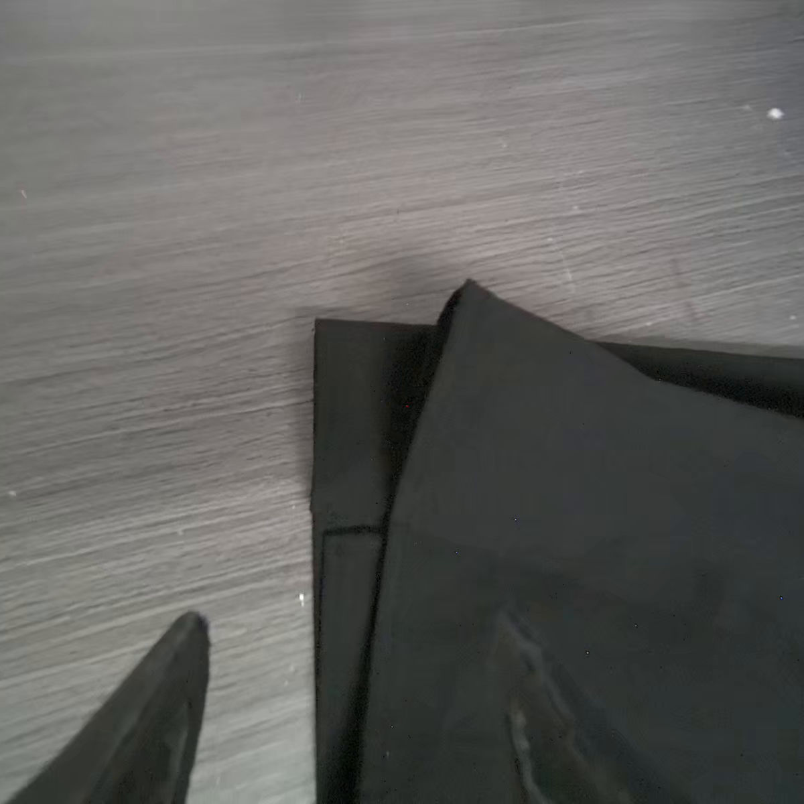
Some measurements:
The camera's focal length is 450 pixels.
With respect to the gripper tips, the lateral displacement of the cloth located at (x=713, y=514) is 17.5 cm to the right.
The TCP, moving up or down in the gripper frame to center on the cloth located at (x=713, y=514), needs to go 5.8 cm down.
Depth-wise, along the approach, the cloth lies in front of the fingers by 9.9 cm.
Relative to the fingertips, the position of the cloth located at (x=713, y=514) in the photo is higher.
